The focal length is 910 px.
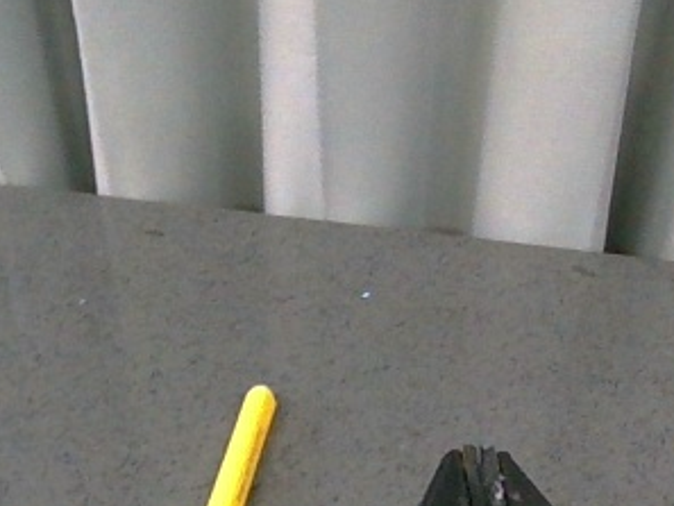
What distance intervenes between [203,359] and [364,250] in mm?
148

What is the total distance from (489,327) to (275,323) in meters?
0.123

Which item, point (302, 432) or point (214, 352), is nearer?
point (302, 432)

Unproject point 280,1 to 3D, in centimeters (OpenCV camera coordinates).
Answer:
(-3.3, -15.1, 55.5)

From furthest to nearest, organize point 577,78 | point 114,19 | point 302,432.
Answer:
point 114,19, point 577,78, point 302,432

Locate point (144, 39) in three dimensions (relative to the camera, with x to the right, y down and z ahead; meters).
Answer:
(-0.120, -0.133, 0.579)

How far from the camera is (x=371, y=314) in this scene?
53.0cm

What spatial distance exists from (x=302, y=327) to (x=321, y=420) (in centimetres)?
8.1

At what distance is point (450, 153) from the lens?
60.1 centimetres

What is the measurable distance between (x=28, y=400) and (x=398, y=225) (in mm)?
272

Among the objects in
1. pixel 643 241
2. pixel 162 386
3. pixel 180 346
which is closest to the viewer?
pixel 162 386

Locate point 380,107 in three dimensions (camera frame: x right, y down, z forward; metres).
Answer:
(0.028, -0.091, 0.573)

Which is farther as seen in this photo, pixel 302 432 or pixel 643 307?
pixel 643 307

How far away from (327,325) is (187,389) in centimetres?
9.2

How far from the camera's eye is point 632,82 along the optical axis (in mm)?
581

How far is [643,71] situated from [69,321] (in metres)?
0.381

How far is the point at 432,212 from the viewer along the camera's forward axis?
0.625 m

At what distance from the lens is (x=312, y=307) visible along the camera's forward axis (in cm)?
53.5

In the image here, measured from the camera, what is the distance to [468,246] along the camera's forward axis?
602mm

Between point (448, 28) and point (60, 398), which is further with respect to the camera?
point (448, 28)

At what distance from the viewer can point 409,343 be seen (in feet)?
1.660

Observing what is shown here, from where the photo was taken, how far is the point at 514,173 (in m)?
0.581

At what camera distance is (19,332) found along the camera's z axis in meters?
0.509
